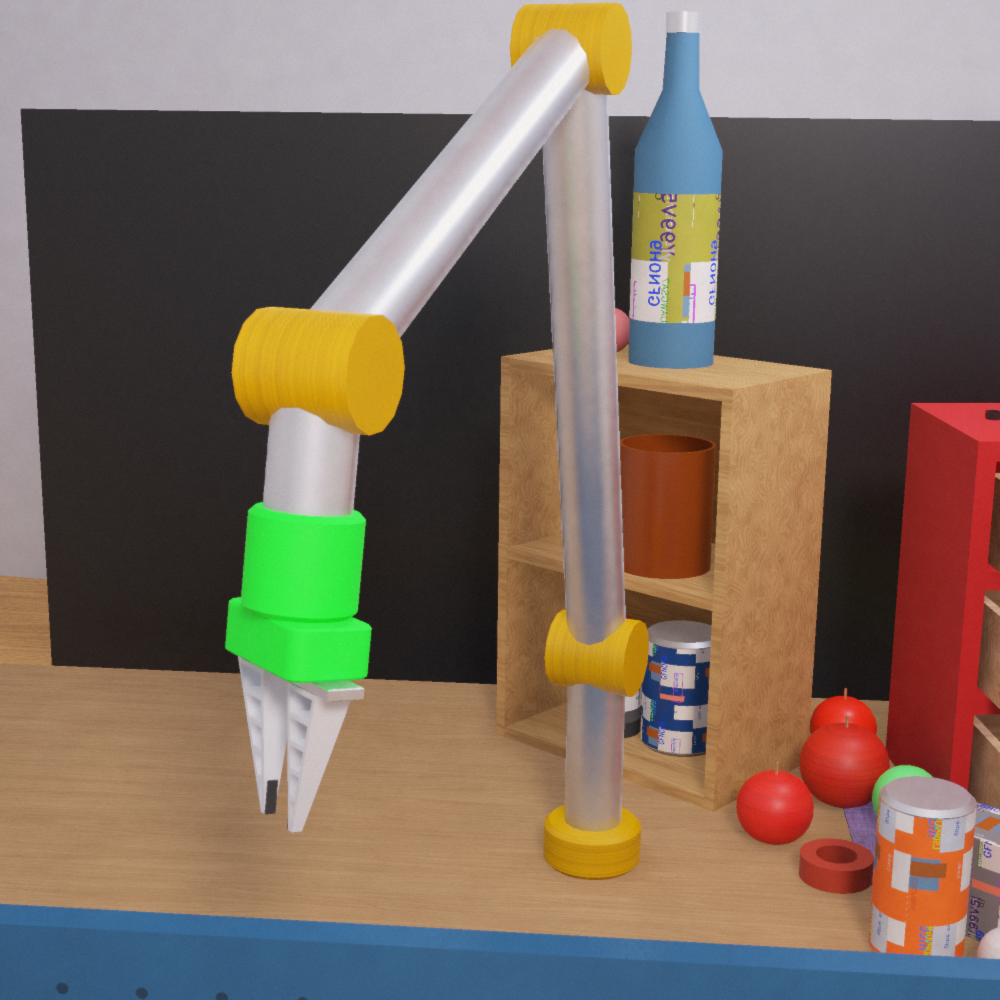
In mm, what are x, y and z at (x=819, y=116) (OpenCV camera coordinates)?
(726, -872, 3573)

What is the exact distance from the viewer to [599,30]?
1.007m

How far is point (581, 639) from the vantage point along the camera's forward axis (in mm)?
1194

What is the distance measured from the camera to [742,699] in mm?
1357

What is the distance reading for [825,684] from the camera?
180.1cm

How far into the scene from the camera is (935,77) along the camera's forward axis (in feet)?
11.469

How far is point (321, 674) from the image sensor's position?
0.761 metres

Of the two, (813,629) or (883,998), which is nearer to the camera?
(883,998)

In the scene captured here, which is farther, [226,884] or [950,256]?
[950,256]

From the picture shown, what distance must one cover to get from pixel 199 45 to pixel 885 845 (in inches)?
128.52

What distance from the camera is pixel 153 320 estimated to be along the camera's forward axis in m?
1.772

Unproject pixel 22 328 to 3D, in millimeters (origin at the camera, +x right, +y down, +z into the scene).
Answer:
(-1267, -455, 4171)

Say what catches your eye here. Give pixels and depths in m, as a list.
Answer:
- mug (667,505): 1.357 m

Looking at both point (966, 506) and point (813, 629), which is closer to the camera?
point (966, 506)

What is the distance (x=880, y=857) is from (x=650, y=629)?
1.302 feet

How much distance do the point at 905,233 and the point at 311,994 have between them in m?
1.169

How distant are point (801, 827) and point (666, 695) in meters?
0.203

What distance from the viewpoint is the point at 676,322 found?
1.366 m
